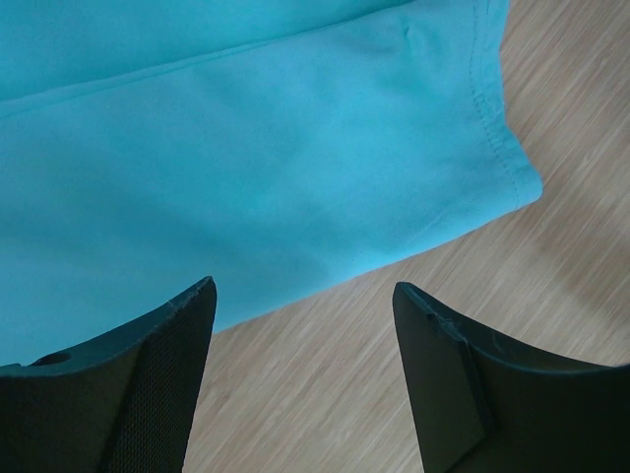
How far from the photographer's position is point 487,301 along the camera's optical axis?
10.16 inches

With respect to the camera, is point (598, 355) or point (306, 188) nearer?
point (306, 188)

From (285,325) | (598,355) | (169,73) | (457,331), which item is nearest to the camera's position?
(457,331)

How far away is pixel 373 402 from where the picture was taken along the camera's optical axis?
0.25 metres

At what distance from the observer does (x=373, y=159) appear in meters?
0.20

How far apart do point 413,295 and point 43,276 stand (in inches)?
6.42

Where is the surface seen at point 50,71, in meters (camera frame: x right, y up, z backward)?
(-0.110, 0.069, -0.158)

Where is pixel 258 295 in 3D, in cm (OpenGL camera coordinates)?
(-3.0, -2.9, -19.8)

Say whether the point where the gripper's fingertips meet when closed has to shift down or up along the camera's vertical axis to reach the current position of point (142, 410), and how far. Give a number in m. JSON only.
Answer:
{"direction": "down", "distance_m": 0.019}

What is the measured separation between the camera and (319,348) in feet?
0.76

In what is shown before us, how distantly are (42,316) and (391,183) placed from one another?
18.2cm

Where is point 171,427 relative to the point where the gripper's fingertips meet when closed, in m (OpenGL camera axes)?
(-0.034, -0.031, 0.049)

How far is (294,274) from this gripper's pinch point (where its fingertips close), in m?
0.05

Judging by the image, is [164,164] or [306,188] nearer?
[164,164]

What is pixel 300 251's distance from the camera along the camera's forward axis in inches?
7.98

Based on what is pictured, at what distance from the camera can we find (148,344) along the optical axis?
86 mm

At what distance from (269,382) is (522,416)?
18.5 cm

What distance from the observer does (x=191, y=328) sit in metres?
0.12

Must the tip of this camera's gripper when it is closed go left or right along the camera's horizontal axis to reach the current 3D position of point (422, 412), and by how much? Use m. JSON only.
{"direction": "right", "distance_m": 0.035}

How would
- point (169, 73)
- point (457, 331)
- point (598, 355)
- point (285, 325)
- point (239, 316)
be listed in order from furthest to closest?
point (598, 355) > point (285, 325) > point (239, 316) > point (169, 73) > point (457, 331)

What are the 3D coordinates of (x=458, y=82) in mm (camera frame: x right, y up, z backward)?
(75, 82, -202)

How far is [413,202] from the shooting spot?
20.9cm

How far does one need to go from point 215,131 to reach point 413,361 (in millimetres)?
131

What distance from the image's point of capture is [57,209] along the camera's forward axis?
0.558 ft

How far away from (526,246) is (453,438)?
204 mm
